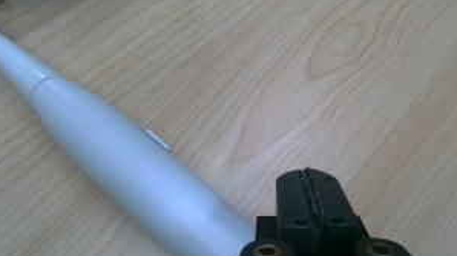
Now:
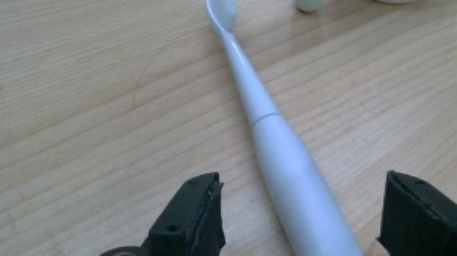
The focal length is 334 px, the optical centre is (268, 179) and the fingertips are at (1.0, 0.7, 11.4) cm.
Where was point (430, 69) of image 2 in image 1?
[166, 40]
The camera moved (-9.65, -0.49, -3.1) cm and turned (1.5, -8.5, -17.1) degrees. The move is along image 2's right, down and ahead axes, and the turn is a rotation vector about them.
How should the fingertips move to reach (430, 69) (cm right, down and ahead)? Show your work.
In image 1: (166, 40)
Lens distortion: small
Without the rotation = (166, 40) rotated by (-1.5, 8.5, 17.1) degrees = (260, 37)
Shift in x = 260 - 430 = -170 px
Pixels from centre = 260 - 268 = -8 px
Depth = (focal length × move right - pixels from centre × move ahead) / shift = (334 × (-9.65) - (-8) × (-3.1)) / (-170) = (-3223.1 - 24.8) / (-170) = -3247.9 / (-170) = 19.1 cm
Right of the camera = (x - centre x) × depth / focal length = (430 - 268) × 19.1 / 334 = 9.3 cm
Down from the camera = (y - centre y) × depth / focal length = (69 - 179) × 19.1 / 334 = -6.3 cm
From the fingertips = (right, down, depth) - fingertips = (9.3, -6.3, 19.1) - (1.0, 0.7, 11.4) = (8.3, -7.0, 7.7) cm
Is that point where the fingertips would close? no
